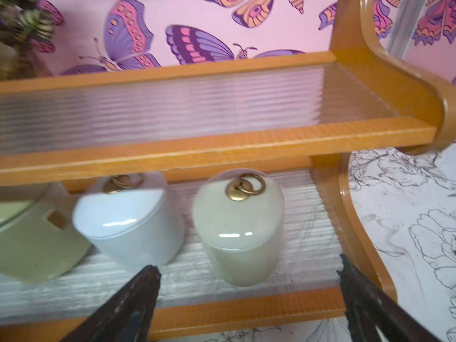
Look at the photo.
> How far forward until the jaws are level with the white canister at (237, 206)? Measure in metres. Answer in a sentence.
The white canister at (237, 206) is 0.058 m ahead.
